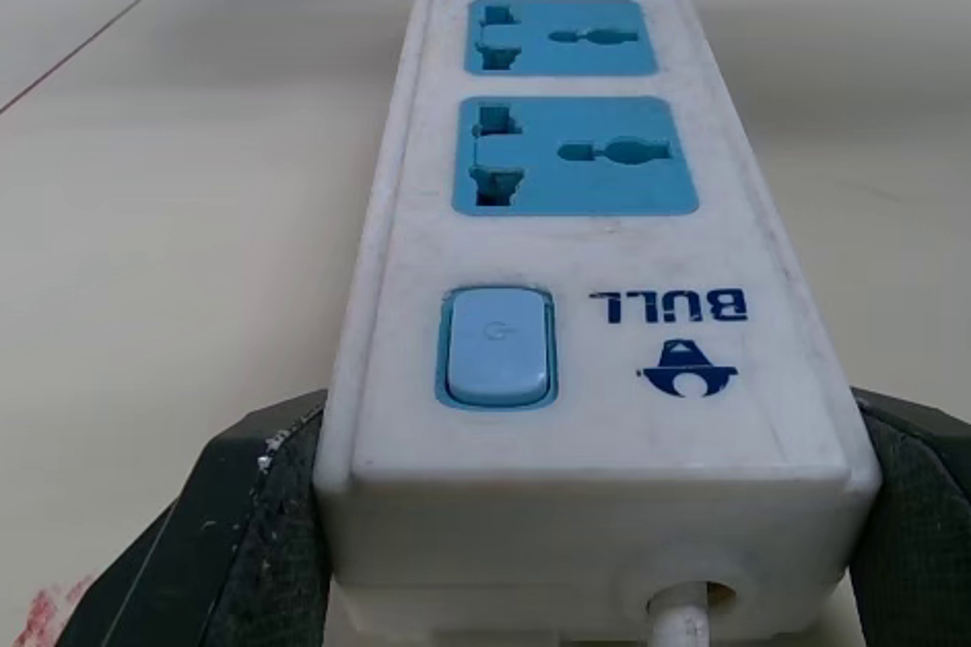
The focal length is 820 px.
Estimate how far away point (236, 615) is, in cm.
6.2
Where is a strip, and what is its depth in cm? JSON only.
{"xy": [565, 225], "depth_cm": 10.4}
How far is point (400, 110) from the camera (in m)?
0.129
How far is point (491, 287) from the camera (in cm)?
9.5
